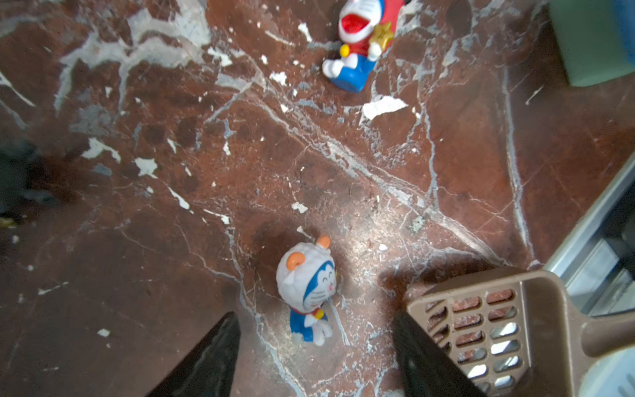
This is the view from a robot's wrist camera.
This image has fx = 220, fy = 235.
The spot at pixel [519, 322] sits 0.147 meters from the camera.
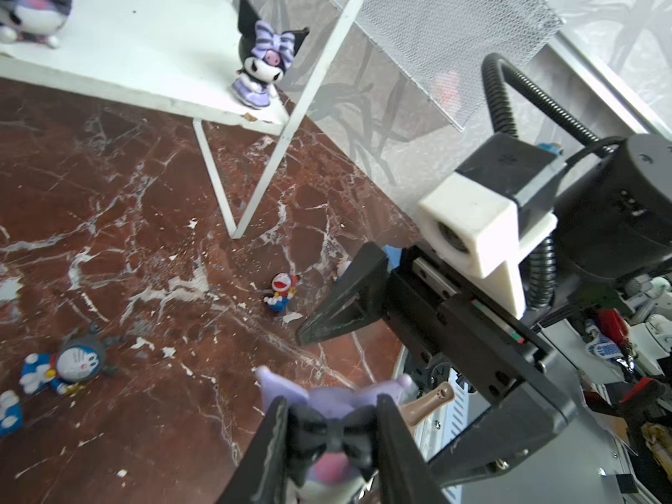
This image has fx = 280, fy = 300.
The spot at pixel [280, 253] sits 0.388 meters from the camera.
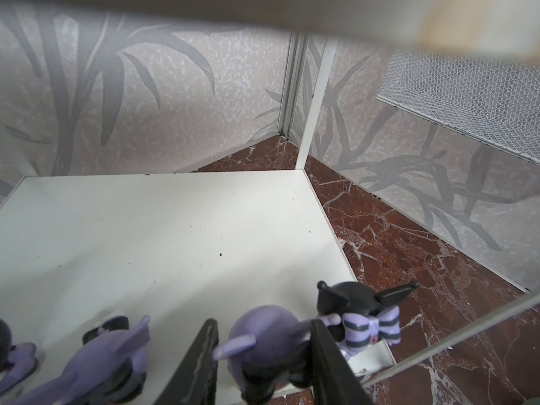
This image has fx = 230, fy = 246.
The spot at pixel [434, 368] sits 0.303 meters from the camera.
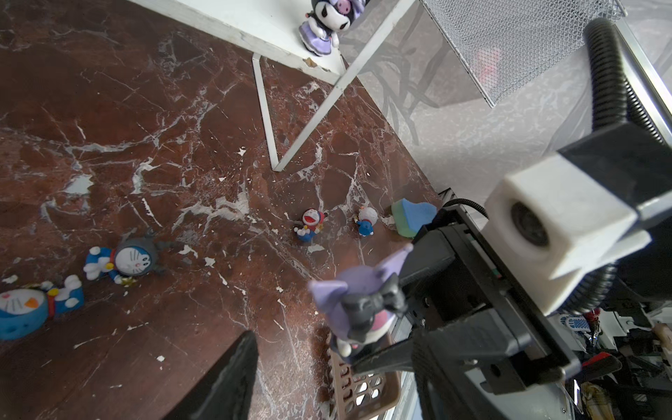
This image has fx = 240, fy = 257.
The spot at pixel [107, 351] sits 0.181 meters from the camera.
